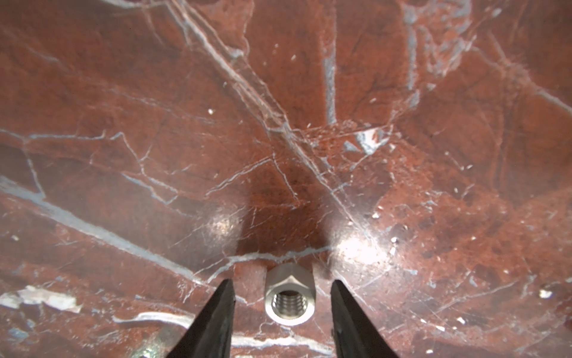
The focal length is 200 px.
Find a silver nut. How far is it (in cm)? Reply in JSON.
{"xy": [290, 297], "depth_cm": 10.3}
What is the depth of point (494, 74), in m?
0.07
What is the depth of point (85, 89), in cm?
7.9
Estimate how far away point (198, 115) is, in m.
0.08
